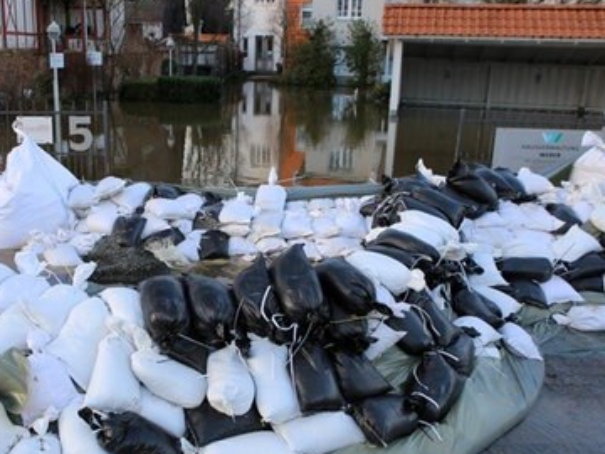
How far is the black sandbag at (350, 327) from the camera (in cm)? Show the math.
Endpoints: (336, 302), (336, 349)
True size ≈ 19.8 cm
Size in pixels = 349 - 302 = 47 px
Focal length ≈ 600 px
Distance from the camera = focal length · true size / size in pixels = 600 · 19.8 / 47 = 252.8 cm
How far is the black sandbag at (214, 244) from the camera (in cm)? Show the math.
Endpoints: (199, 244), (229, 244)
True size ≈ 20.3 cm
Size in pixels = 229 - 199 = 30 px
Distance from the camera = focal length · true size / size in pixels = 600 · 20.3 / 30 = 406.0 cm
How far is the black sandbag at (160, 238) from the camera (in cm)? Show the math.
Endpoints: (143, 245), (183, 233)
True size ≈ 28.5 cm
Size in pixels = √((183 - 143)² + (245 - 233)²) = 42 px
Distance from the camera = focal length · true size / size in pixels = 600 · 28.5 / 42 = 407.1 cm
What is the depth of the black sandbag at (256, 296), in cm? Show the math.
Endpoints: (253, 260), (272, 337)
True size ≈ 33.5 cm
Size in pixels = √((272 - 253)² + (337 - 260)²) = 79 px
Distance from the camera = focal length · true size / size in pixels = 600 · 33.5 / 79 = 254.4 cm
